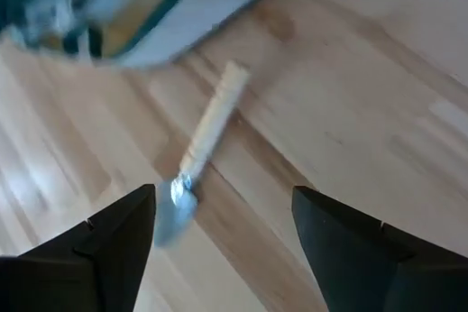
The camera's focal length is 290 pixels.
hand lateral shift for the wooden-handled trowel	0.5 cm to the left
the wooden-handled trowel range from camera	21.6 cm
